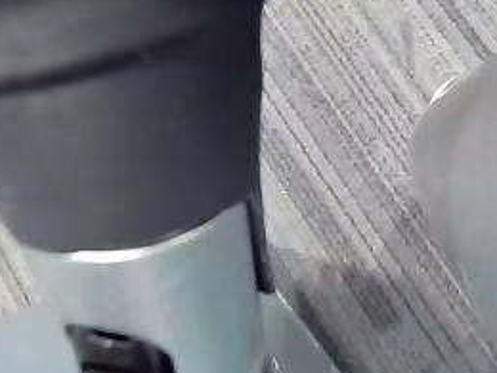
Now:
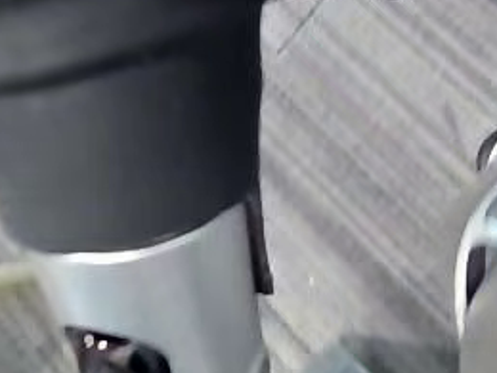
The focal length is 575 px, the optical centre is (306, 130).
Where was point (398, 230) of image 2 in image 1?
[327, 142]
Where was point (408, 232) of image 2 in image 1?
[336, 145]
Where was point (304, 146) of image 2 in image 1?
hidden
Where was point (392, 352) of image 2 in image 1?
[297, 265]
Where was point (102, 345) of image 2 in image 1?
on the gripper
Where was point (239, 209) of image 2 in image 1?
on the gripper
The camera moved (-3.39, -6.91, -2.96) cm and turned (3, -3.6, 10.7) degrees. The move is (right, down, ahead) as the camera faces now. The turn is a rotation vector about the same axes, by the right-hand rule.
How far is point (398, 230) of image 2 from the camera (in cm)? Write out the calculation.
Same point in image 1: (327, 142)
Lens distortion: small
Corrected for the turn = (327, 142) rotated by (-3, 3.6, -10.7) degrees = (368, 165)
Parallax in y = 165 - 230 = -65 px
Pixels from centre = 165 - 130 = 35 px
Depth = (focal length * move down - pixels from centre * move ahead) / parallax = (575 * (-6.91) - 35 * (-2.96)) / (-65) = (-3973.25 - (-103.6)) / (-65) = -3869.65 / (-65) = 59.5 cm
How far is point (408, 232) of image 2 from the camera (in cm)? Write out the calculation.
Same point in image 1: (336, 145)
Lens distortion: small
Corrected for the turn = (336, 145) rotated by (-3, 3.6, -10.7) degrees = (377, 166)
Parallax in y = 166 - 232 = -66 px
Pixels from centre = 166 - 130 = 36 px
Depth = (focal length * move down - pixels from centre * move ahead) / parallax = (575 * (-6.91) - 36 * (-2.96)) / (-66) = (-3973.25 - (-106.56)) / (-66) = -3866.69 / (-66) = 58.6 cm
